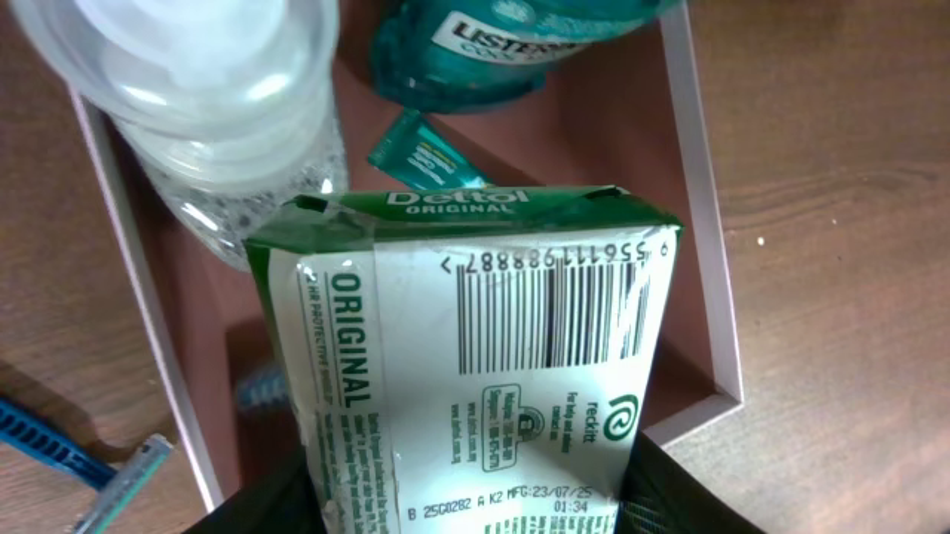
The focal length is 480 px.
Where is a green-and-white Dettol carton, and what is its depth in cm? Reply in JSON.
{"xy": [463, 303], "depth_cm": 6.0}
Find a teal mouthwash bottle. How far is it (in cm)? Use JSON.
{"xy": [466, 52], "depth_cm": 16.6}
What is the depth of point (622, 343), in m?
0.065
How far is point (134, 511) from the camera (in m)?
0.202
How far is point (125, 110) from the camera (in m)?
0.083
